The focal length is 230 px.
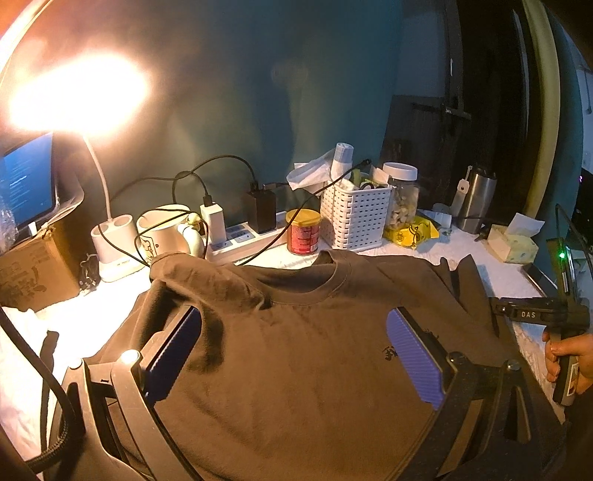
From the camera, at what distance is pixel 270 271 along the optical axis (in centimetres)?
29.2

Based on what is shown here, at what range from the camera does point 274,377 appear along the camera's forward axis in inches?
7.67

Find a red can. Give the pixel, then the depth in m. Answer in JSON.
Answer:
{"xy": [304, 231], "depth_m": 0.355}

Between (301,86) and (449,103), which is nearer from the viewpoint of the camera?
(301,86)

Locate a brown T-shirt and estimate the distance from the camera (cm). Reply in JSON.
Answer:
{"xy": [297, 355], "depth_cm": 21.8}

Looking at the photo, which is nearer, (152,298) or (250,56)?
(152,298)

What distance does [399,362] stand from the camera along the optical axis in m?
0.204

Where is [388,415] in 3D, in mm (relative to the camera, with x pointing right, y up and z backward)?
(87, -159, -155)

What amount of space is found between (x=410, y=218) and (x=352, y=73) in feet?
0.900

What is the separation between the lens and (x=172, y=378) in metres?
0.071

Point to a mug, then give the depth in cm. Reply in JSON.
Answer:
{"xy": [163, 233], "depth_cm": 30.0}

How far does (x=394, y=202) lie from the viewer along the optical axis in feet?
1.189

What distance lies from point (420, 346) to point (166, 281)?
260mm

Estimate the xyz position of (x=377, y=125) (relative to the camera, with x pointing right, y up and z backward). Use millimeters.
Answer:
(143, 205, -337)

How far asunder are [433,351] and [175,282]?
26.4cm

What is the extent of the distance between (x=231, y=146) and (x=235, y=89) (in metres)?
0.092

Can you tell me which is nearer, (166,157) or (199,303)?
(199,303)

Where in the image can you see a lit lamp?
(74, 96)

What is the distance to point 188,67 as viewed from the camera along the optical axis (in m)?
0.220

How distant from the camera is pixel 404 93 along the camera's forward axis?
0.431 m

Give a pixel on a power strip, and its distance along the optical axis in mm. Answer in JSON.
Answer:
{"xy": [241, 241], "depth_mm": 364}

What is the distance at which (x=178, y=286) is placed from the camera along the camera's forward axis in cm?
24.1
